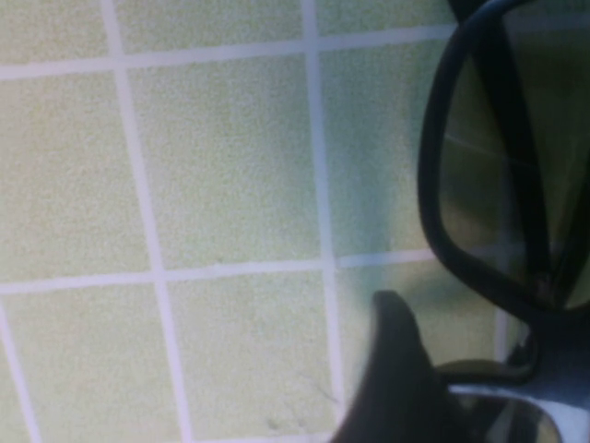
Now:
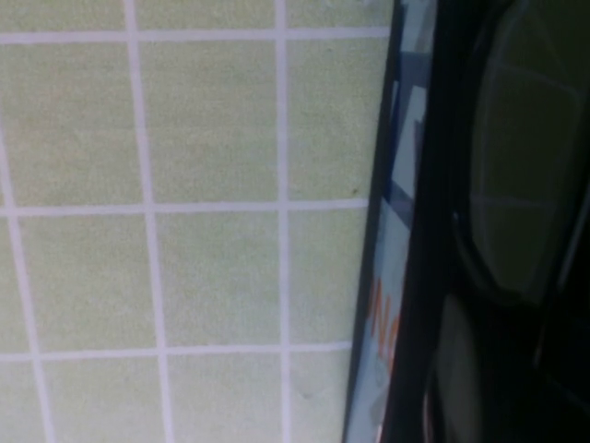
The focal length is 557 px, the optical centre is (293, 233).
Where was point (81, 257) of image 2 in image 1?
out of view
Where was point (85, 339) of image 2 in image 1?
out of view
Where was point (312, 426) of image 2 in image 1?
out of view
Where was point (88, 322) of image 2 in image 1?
out of view
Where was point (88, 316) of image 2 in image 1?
out of view
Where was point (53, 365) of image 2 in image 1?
out of view
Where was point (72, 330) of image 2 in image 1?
out of view
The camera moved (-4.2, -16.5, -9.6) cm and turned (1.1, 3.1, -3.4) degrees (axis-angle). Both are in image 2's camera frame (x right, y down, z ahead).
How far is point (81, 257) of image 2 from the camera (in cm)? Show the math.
Same point in image 1: out of view, so can't triangulate
Depth ≈ 16.8 cm
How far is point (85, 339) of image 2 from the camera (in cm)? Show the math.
Same point in image 1: out of view, so can't triangulate
Depth ≈ 17.7 cm
